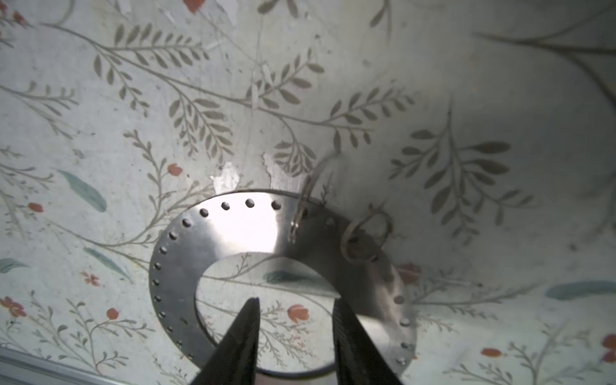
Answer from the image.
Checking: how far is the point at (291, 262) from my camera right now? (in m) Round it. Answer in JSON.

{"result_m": 0.10}

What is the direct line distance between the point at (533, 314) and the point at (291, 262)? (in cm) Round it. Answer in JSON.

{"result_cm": 11}

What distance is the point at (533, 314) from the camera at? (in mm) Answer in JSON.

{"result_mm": 94}

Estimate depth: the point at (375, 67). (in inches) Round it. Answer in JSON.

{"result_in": 3}

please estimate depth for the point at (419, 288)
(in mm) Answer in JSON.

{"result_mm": 97}

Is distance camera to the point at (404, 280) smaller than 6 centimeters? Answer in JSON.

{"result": false}

